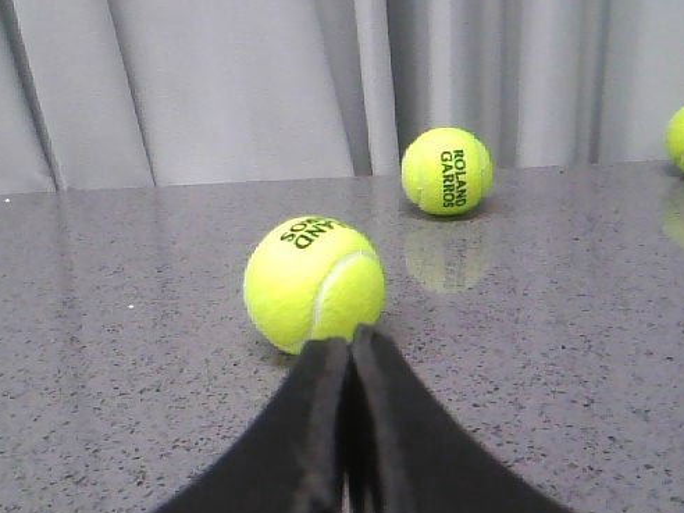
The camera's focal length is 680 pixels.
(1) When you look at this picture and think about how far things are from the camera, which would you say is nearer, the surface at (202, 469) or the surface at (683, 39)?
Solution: surface at (202, 469)
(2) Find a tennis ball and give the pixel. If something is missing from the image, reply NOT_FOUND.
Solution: (313, 282)
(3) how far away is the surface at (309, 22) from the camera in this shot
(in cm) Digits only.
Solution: 60
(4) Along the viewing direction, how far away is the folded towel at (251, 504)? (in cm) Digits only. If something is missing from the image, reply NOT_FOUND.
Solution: NOT_FOUND
